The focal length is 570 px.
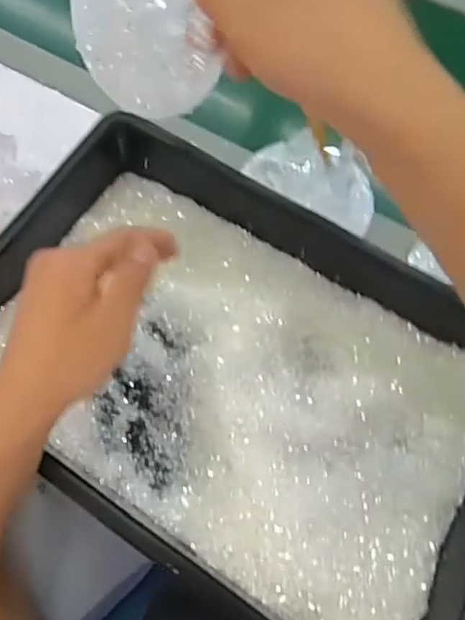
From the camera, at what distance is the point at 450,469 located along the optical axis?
1.504ft

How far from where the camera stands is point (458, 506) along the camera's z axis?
44.6 centimetres

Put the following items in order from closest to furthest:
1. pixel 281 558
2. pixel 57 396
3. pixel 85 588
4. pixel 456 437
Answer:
1. pixel 57 396
2. pixel 281 558
3. pixel 456 437
4. pixel 85 588

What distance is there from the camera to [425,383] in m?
0.480

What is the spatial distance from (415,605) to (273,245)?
28.6cm

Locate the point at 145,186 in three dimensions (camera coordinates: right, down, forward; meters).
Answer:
(-0.083, -0.117, 0.528)

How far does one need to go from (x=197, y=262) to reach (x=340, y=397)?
0.544ft

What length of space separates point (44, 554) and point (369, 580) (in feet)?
2.361

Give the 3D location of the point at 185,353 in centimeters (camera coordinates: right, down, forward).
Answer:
(-4.1, 3.6, 49.3)

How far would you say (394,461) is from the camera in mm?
470

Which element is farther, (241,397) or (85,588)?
(85,588)

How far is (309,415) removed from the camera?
0.481 meters

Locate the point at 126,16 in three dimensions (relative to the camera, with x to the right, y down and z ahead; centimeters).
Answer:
(-6.6, -18.3, 34.2)

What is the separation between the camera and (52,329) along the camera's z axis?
31.8cm

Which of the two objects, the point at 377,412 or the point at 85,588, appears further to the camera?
the point at 85,588

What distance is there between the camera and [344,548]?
433 millimetres

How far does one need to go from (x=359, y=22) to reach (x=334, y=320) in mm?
293

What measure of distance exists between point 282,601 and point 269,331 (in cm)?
19.7

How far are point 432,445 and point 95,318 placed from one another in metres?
0.290

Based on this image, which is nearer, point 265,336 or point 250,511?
point 250,511

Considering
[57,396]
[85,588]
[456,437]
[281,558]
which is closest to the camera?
[57,396]

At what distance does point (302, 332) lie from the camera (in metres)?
0.500

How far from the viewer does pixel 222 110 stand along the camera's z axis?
604mm
